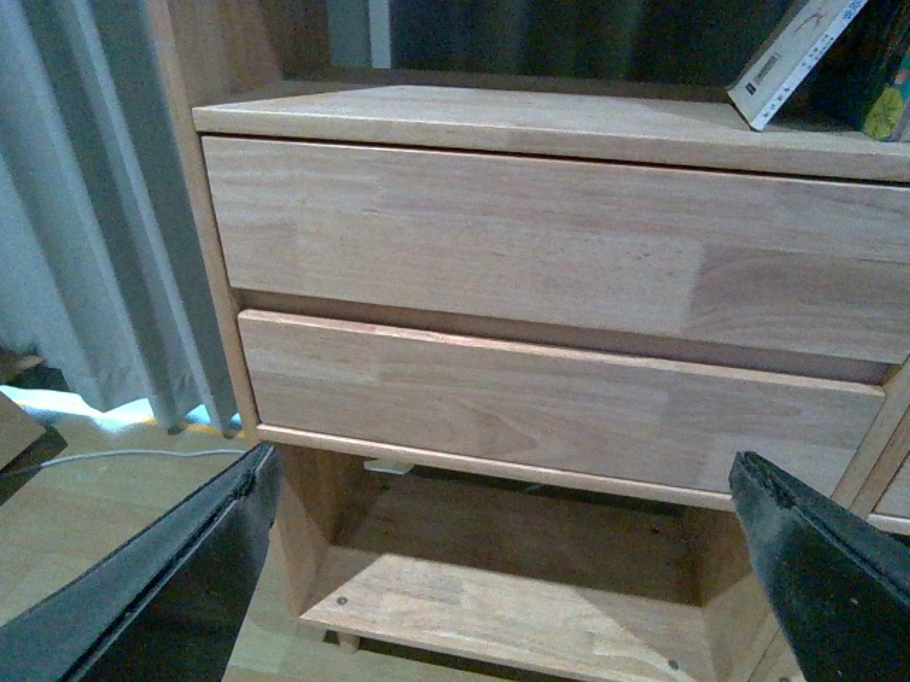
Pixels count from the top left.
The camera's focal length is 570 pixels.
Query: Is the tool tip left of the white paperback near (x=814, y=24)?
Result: yep
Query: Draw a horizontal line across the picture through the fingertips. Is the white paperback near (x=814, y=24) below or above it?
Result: above
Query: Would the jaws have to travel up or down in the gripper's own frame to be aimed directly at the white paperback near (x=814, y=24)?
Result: up
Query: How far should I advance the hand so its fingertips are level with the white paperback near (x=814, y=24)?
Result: around 35.6 cm
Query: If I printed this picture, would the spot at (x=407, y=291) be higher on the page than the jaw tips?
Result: yep
